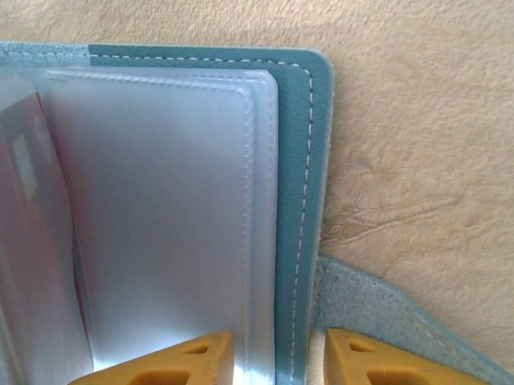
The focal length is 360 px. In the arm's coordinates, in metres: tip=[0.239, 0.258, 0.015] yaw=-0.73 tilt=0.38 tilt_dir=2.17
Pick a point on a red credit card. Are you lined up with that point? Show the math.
Red credit card: pixel (22, 228)
Where the gripper would land: (280, 347)
Offset right in the image ~ -0.050 m
Offset up in the image ~ 0.036 m
Image right, in the arm's axes = (cos(yaw), sin(yaw)) = (cos(-0.73), sin(-0.73)) = (0.745, -0.667)
Image up, in the arm's axes = (-sin(yaw), cos(yaw)) = (0.667, 0.745)
Move = offset right * image right + offset up * image up = -0.050 * (0.745, -0.667) + 0.036 * (0.667, 0.745) = (-0.013, 0.060) m
New position = tip + move = (0.239, 0.258) + (-0.013, 0.060) = (0.226, 0.318) m
Length of the move = sqrt((-0.013)**2 + 0.060**2) = 0.061 m
Lined up (within 0.02 m)? 0.061 >= 0.02, so no
